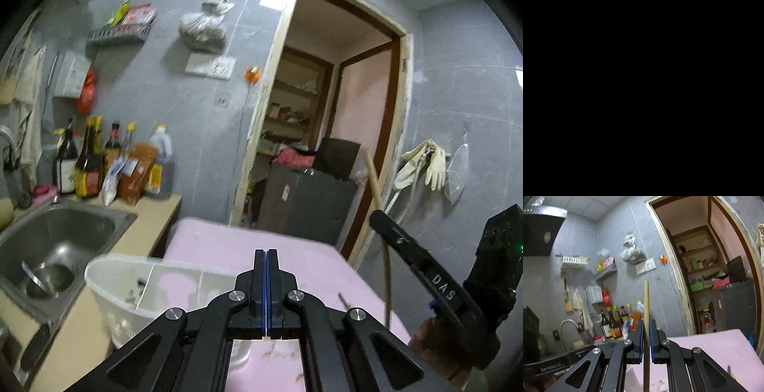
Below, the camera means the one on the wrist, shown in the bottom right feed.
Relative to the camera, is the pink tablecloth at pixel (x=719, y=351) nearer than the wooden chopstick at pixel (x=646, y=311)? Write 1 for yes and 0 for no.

0

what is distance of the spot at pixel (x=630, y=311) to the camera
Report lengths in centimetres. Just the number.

88.9

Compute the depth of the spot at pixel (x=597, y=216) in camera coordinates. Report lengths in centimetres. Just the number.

102.7

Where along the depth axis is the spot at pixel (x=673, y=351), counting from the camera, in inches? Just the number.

2.6

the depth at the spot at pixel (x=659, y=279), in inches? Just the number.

29.7

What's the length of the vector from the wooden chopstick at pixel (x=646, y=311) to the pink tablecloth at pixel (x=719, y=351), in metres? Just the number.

0.352

